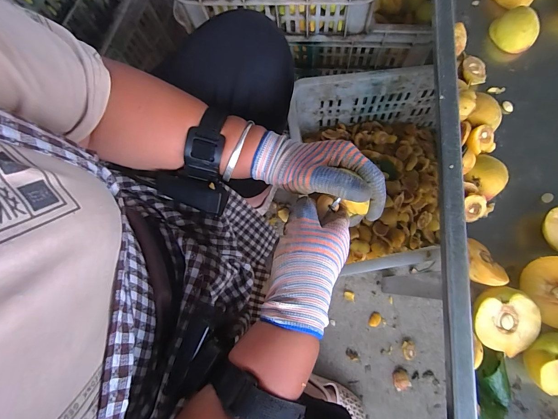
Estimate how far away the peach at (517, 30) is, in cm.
42.2
